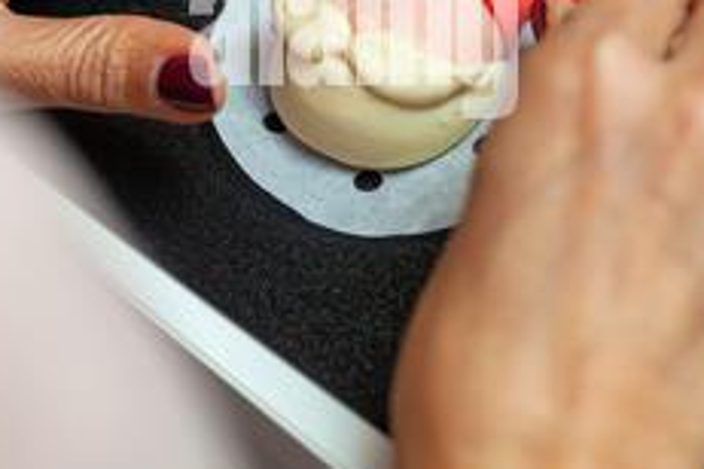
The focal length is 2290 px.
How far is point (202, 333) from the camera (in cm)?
49.6
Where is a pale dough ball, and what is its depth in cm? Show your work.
Position in the image: (385, 62)
Opposite edges: (284, 68), (501, 53)
Size in pixels = sqrt((501 - 284)^2 + (68 - 53)^2) = 218 px
True size ≈ 4.7 cm
Distance = focal length * true size / size in pixels = 2290 * 4.7 / 218 = 49.4 cm
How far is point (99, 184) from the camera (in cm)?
53.6
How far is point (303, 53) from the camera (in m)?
0.50
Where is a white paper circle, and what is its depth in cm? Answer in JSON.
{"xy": [291, 156], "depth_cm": 52.9}
